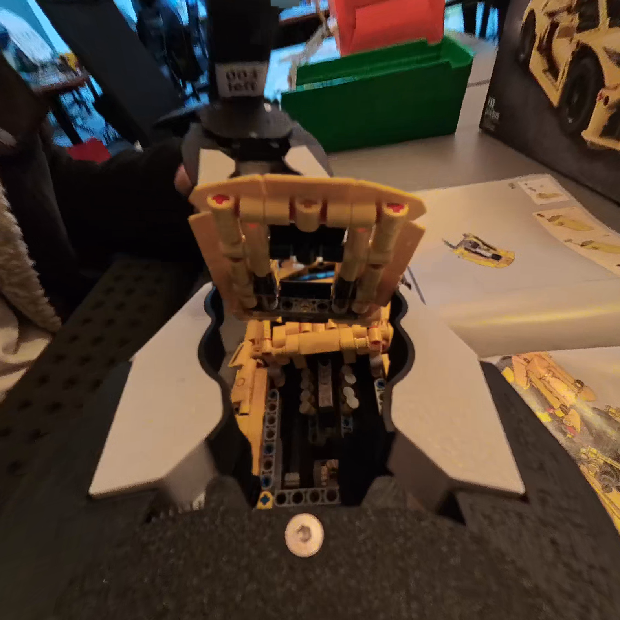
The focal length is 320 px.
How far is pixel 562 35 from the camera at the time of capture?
1.144 feet

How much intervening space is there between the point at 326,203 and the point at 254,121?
8.32 inches

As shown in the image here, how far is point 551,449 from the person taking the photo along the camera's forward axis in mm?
66

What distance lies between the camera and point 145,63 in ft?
3.824

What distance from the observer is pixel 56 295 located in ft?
1.063

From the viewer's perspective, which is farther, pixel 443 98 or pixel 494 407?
pixel 443 98

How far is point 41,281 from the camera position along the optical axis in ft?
1.005

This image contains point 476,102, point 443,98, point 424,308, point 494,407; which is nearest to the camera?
point 494,407

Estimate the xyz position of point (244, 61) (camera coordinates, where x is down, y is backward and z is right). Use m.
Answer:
(-0.181, -0.235, -0.049)

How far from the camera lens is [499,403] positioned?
76 mm

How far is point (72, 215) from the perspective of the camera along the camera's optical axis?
33.7cm

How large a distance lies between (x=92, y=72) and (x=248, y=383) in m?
1.170

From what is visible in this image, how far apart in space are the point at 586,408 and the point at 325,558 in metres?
0.209

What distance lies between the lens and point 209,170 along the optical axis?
22.3cm

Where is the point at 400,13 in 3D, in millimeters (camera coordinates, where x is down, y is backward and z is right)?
(-772, -847, 234)

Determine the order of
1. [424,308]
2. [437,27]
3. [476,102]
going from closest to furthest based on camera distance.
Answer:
[424,308], [476,102], [437,27]

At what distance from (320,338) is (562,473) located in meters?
0.131

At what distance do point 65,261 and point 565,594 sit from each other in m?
0.411

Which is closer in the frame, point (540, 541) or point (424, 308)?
point (540, 541)

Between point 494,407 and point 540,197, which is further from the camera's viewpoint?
point 540,197

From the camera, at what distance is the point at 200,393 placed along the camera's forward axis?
79mm

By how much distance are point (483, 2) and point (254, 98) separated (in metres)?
0.975

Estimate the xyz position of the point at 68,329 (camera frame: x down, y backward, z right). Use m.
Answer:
(0.018, -0.291, -0.223)
